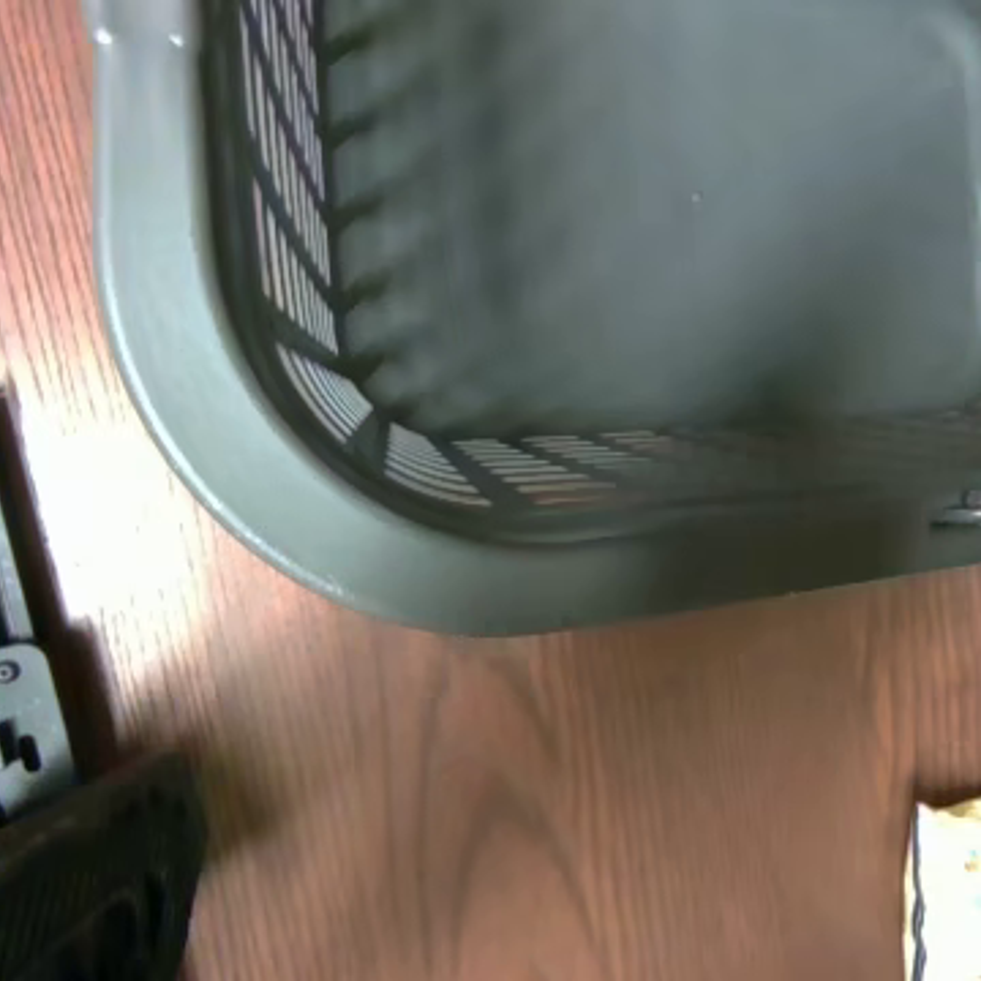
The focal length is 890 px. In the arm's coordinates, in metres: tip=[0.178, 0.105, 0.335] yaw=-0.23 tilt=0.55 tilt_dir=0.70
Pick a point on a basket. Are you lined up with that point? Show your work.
Basket: pixel (559, 546)
Going straight down, the gripper lands at: (471, 654)
Error right in the image ≈ 0.017 m
Error up in the image ≈ 0.021 m
Image right, in the arm's axes = (cos(yaw), sin(yaw)) = (cos(-0.23), sin(-0.23)) = (0.974, -0.228)
Image up, in the arm's axes = (-sin(yaw), cos(yaw)) = (0.228, 0.974)
Move = error right · image right + error up · image up = 0.017 · (0.974, -0.228) + 0.021 · (0.228, 0.974) = (0.021, 0.017) m
Target = tip + move = (0.178, 0.105) + (0.021, 0.017) = (0.199, 0.122) m
Length of the move = √(0.021² + 0.017²) = 0.027 m
Lined up (within 0.02 m)? 0.027 ≥ 0.02, so no
